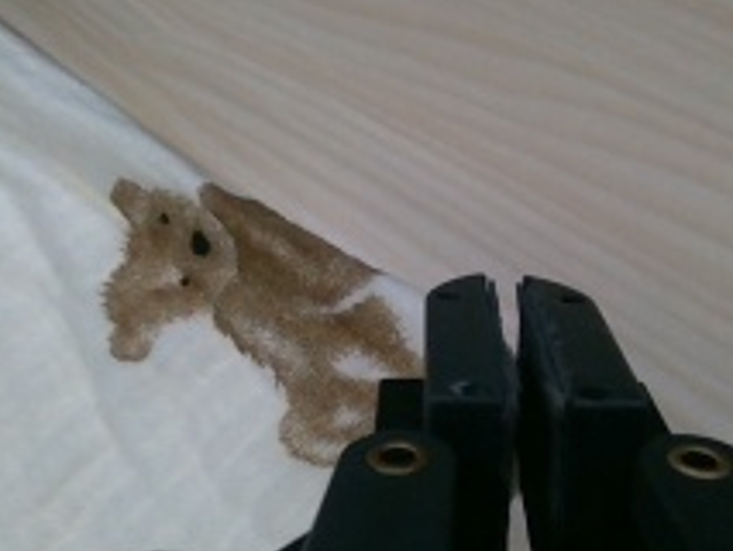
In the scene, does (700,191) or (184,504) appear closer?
(184,504)

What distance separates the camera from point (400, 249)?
0.178 metres

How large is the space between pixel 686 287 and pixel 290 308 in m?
0.088

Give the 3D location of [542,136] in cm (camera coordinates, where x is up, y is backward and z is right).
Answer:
(3.7, -19.4, 4.6)

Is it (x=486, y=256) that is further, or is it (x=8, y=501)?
(x=486, y=256)

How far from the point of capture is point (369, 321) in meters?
0.166

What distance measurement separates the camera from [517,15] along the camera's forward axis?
0.227 meters

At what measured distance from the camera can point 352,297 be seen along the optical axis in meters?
0.170

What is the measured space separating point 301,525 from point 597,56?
154 mm

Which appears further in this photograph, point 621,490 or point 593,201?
point 593,201

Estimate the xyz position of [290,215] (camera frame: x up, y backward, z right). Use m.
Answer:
(0.015, -0.189, -0.018)

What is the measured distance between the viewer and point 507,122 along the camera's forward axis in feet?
0.652

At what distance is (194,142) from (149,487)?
0.323 ft

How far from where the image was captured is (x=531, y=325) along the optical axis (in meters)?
0.091

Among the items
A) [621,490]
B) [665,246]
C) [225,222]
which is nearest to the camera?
[621,490]

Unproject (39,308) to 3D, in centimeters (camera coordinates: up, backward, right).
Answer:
(-0.8, -18.1, -7.6)

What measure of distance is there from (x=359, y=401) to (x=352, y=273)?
3.5 centimetres

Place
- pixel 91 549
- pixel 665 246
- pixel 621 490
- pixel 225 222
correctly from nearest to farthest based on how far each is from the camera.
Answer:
pixel 621 490 < pixel 91 549 < pixel 665 246 < pixel 225 222

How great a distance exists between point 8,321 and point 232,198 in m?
0.059

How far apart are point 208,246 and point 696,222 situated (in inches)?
4.60

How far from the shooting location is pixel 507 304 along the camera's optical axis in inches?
6.45

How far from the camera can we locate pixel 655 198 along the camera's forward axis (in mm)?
177

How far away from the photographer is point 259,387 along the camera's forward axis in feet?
0.525
